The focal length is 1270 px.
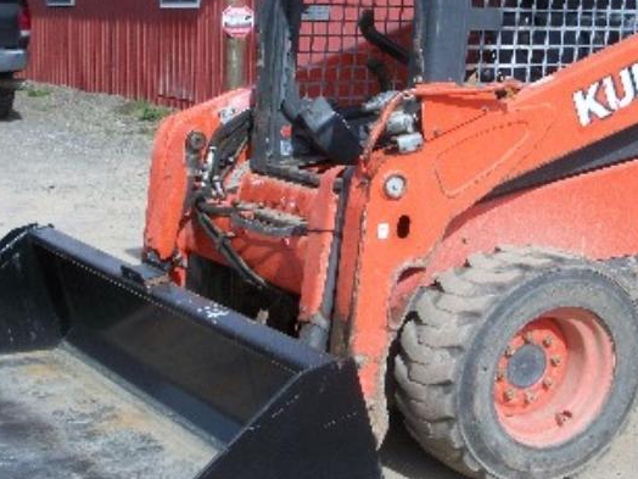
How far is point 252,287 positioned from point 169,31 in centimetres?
1217

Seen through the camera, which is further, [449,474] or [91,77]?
[91,77]

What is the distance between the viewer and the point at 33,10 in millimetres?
21411

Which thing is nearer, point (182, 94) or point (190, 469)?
point (190, 469)

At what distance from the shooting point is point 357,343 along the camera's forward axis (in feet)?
13.8

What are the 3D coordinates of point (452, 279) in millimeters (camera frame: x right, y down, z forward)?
(453, 136, 4308)

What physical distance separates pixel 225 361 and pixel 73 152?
8.93 meters

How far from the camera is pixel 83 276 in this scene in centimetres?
535

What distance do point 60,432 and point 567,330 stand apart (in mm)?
1902

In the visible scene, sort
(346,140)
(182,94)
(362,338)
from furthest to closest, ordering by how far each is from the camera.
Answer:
(182,94) → (346,140) → (362,338)

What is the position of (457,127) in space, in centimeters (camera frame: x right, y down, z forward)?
(47, -38, 431)

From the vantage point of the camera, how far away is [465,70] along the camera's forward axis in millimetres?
4604

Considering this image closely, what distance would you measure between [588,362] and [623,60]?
1.11 metres

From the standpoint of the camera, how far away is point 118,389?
511 cm

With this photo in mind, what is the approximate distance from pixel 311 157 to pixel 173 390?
1132 mm

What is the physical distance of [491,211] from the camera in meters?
4.66

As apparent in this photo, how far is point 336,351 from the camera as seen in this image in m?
4.25

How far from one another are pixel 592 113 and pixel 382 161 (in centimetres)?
91

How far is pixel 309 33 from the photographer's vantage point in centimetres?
542

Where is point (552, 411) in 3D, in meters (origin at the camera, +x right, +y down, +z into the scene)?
(0.85, 0.62, 4.63)

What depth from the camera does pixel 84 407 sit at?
4970mm

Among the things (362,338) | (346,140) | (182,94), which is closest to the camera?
(362,338)

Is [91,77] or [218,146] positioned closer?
[218,146]
